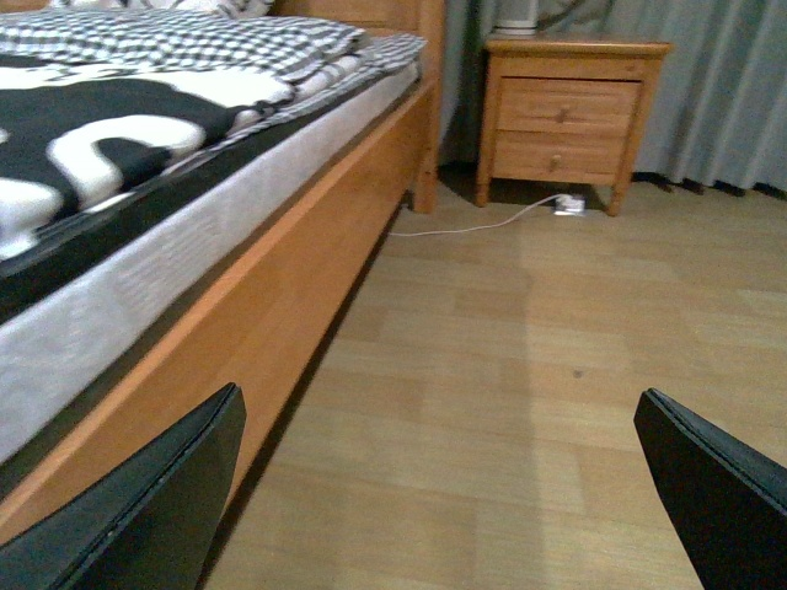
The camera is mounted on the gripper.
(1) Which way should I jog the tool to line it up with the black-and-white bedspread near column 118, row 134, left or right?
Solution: Left.
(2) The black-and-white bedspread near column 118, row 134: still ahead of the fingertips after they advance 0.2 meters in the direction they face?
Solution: Yes.
